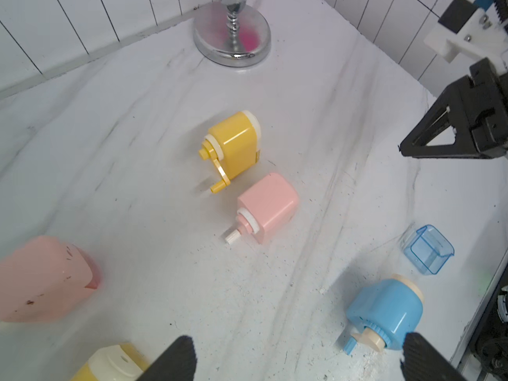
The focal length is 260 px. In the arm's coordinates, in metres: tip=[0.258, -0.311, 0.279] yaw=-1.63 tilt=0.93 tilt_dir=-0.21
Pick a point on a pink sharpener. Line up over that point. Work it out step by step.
Pink sharpener: at (268, 203)
Going straight down, the gripper lands at: (243, 333)
Gap right in the picture ≈ 0.019 m
Gap up in the picture ≈ 0.131 m
Picture right, in the arm's axes = (cos(yaw), sin(yaw)) = (cos(-1.63), sin(-1.63)) = (-0.059, -0.998)
Picture up, in the arm's axes = (-sin(yaw), cos(yaw)) = (0.998, -0.059)
Move = gap right * picture right + gap up * picture up = 0.019 * (-0.059, -0.998) + 0.131 * (0.998, -0.059) = (0.130, -0.027) m
New position = tip + move = (0.258, -0.311) + (0.130, -0.027) = (0.388, -0.338) m
Length of the move = sqrt(0.130^2 + (-0.027)^2) = 0.133 m
Lined up already (within 0.02 m)? 0.133 >= 0.02, so no
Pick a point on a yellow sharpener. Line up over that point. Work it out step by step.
Yellow sharpener: at (232, 138)
Going straight down, the gripper lands at: (243, 333)
Gap right in the picture ≈ -0.030 m
Gap up in the picture ≈ 0.214 m
Picture right, in the arm's axes = (cos(yaw), sin(yaw)) = (cos(-1.63), sin(-1.63)) = (-0.059, -0.998)
Picture up, in the arm's axes = (-sin(yaw), cos(yaw)) = (0.998, -0.059)
Move = gap right * picture right + gap up * picture up = -0.030 * (-0.059, -0.998) + 0.214 * (0.998, -0.059) = (0.215, 0.017) m
New position = tip + move = (0.258, -0.311) + (0.215, 0.017) = (0.473, -0.294) m
Length of the move = sqrt(0.215^2 + 0.017^2) = 0.216 m
Lined up already (within 0.02 m)? 0.216 >= 0.02, so no
